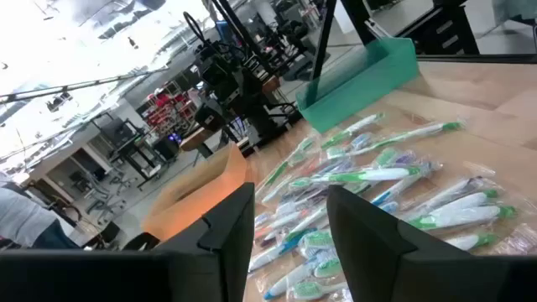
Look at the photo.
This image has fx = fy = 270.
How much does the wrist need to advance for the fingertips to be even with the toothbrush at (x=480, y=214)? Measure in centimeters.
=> 10.6
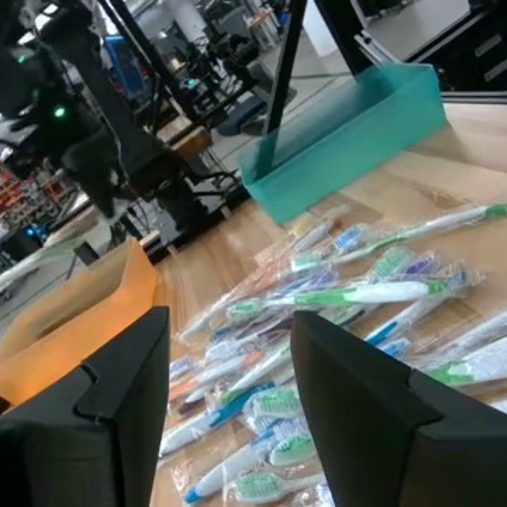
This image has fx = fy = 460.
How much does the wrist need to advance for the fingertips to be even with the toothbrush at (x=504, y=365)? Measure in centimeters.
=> 11.3
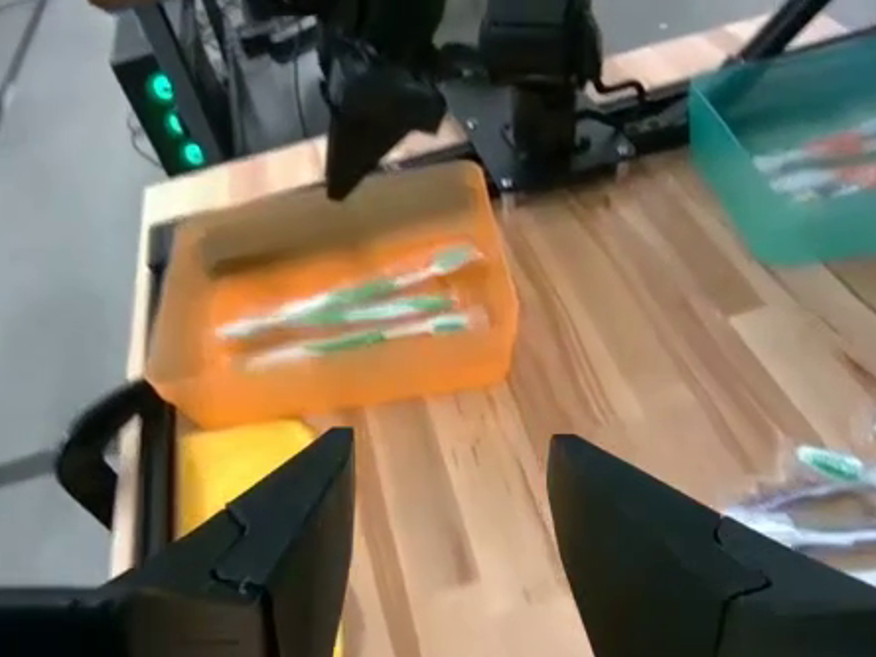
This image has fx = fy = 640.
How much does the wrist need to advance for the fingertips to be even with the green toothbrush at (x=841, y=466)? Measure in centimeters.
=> 23.6
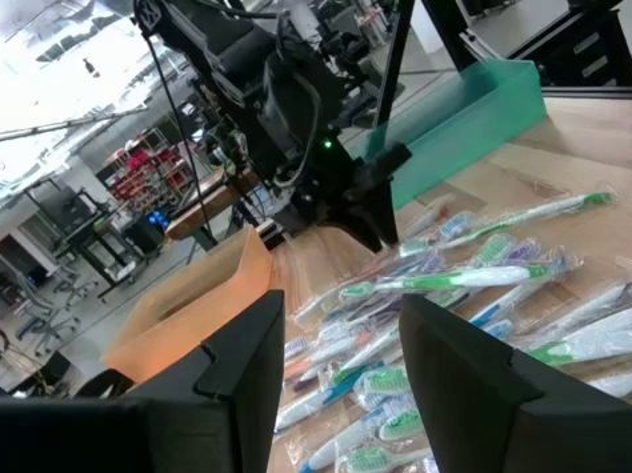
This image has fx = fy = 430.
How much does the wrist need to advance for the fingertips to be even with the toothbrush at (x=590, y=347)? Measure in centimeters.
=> 11.6
